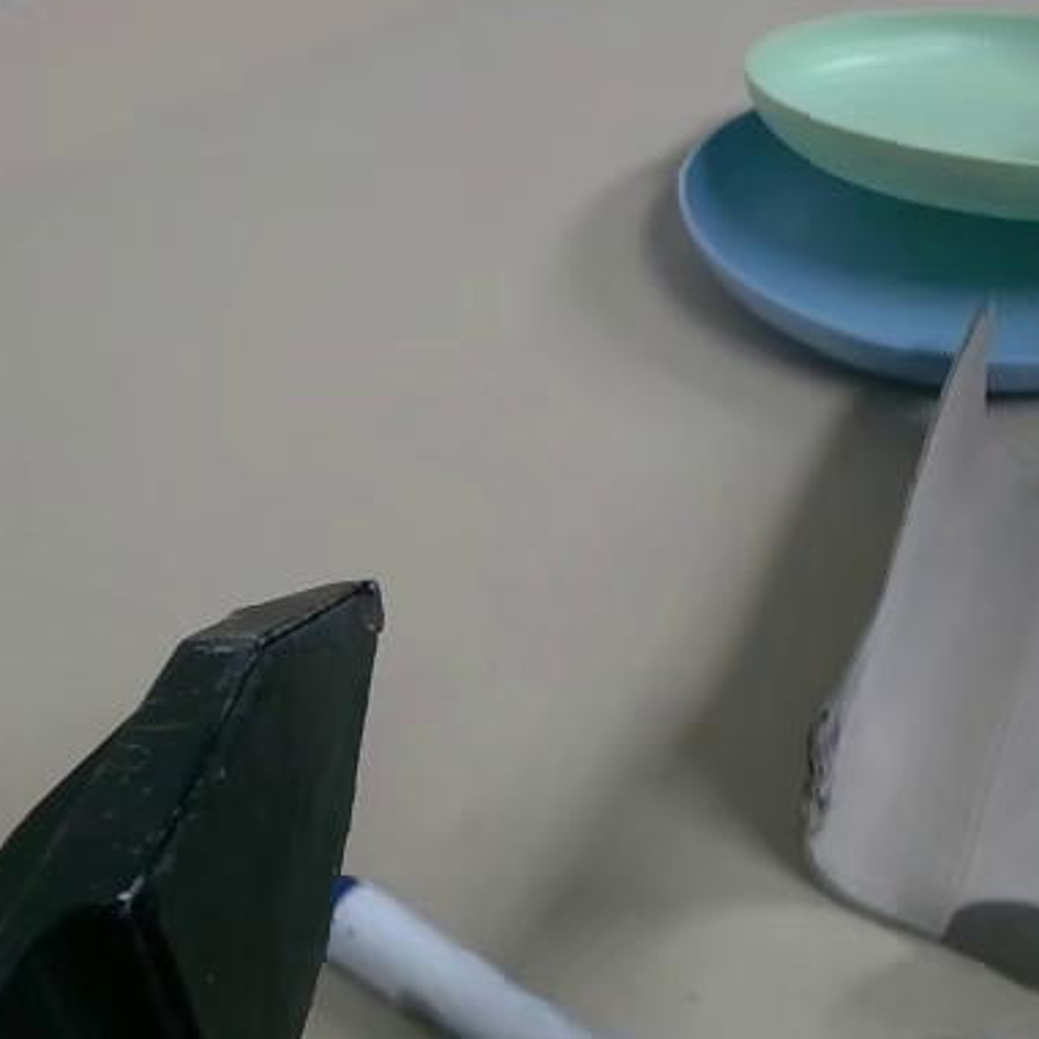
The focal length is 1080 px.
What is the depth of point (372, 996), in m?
0.183
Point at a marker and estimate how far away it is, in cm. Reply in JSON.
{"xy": [445, 988], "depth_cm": 17.5}
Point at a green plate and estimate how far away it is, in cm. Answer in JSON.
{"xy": [991, 104], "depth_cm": 43.2}
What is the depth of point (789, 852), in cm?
20.8
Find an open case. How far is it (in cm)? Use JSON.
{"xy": [991, 650], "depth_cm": 24.5}
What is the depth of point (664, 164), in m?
0.420
